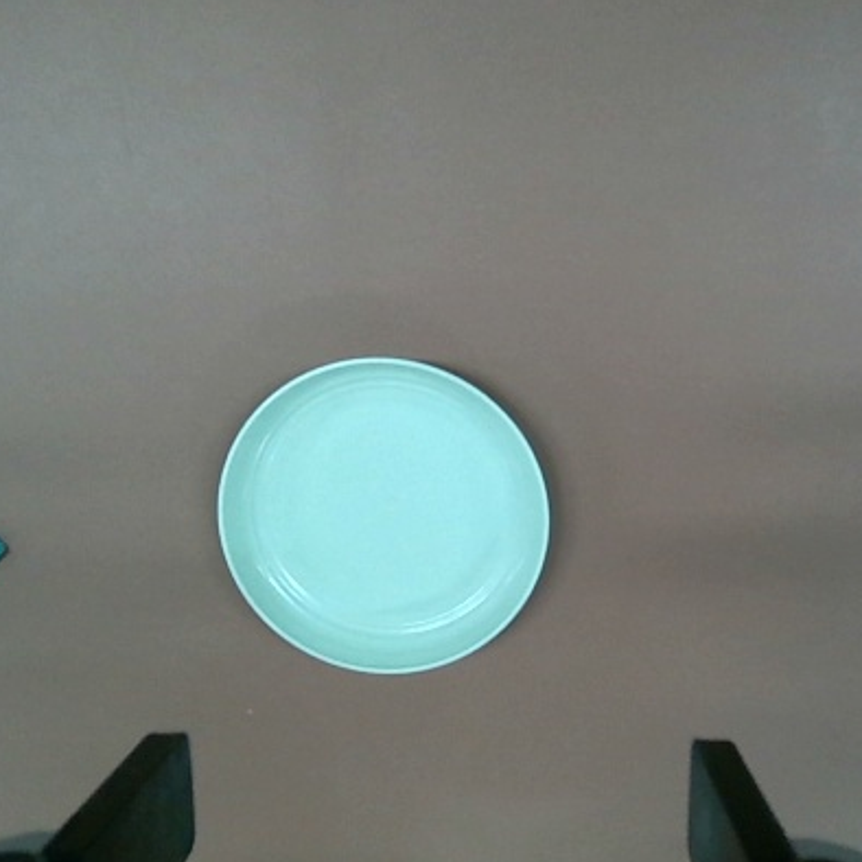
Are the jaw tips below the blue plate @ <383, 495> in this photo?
yes
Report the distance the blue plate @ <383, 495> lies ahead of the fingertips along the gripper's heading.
36.4cm
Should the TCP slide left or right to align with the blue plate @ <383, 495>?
left
